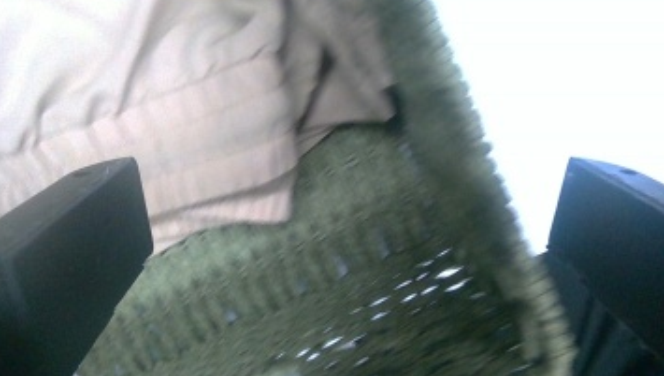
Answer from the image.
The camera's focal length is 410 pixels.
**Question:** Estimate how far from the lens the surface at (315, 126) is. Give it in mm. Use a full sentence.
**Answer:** Seen from the camera, the surface at (315, 126) lies at a depth of 213mm.

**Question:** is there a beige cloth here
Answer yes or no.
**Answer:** yes

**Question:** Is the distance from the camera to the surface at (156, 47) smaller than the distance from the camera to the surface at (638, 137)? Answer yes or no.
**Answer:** yes

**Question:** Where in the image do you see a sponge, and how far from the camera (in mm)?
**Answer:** There isn't a sponge in this view.

